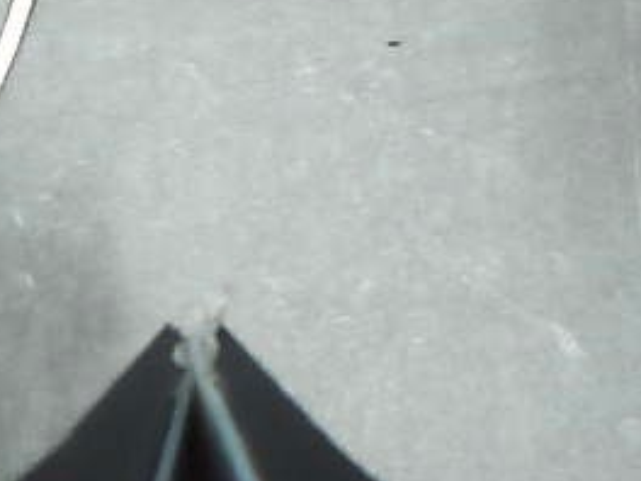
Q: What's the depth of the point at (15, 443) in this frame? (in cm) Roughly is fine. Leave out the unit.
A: 41
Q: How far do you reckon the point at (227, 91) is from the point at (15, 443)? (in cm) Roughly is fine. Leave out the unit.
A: 16
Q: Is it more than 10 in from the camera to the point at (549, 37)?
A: yes
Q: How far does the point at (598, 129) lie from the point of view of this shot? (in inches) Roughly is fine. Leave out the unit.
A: 17
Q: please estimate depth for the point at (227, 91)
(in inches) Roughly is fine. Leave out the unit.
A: 18
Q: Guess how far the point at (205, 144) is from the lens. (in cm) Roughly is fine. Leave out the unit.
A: 44
